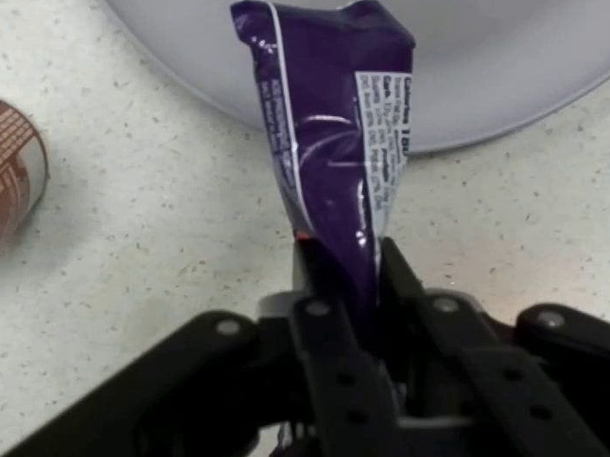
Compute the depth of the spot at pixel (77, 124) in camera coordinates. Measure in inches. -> Approximately 10.0in.
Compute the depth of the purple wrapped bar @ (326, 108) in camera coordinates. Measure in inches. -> Approximately 5.6in.
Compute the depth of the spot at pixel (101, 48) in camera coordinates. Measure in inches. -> Approximately 9.6in.
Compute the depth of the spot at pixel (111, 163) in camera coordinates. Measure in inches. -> Approximately 10.4in.
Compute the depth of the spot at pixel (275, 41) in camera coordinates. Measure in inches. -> Approximately 5.6in.
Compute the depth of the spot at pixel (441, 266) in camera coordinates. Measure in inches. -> Approximately 11.9in.
